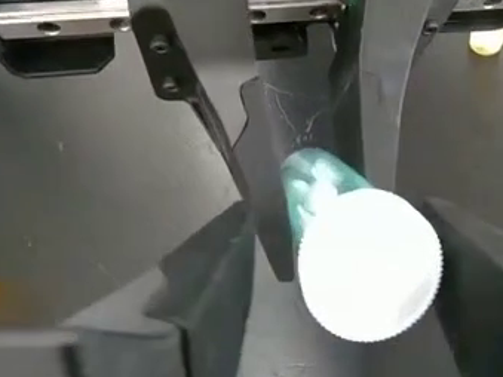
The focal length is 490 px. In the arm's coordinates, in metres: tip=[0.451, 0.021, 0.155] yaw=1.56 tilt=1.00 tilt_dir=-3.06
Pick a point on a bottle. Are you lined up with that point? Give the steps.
Bottle: pixel (368, 250)
Spot straight below the gripper: (370, 366)
Offset right in the image ~ 0.004 m
Offset up in the image ~ -0.018 m (as if seen from straight overhead; perspective puts the point's pixel above the landing spot)
Image right, in the arm's axes = (cos(yaw), sin(yaw)) = (cos(1.56), sin(1.56)) = (0.011, 1.000)
Image up, in the arm's axes = (-sin(yaw), cos(yaw)) = (-1.000, 0.011)
Move = offset right * image right + offset up * image up = 0.004 * (0.011, 1.000) + (-0.018) * (-1.000, 0.011) = (0.018, 0.004) m
New position = tip + move = (0.451, 0.021) + (0.018, 0.004) = (0.469, 0.025) m
Length of the move = sqrt(0.018**2 + 0.004**2) = 0.018 m
Lined up (within 0.02 m)? 0.018 < 0.02, so yes
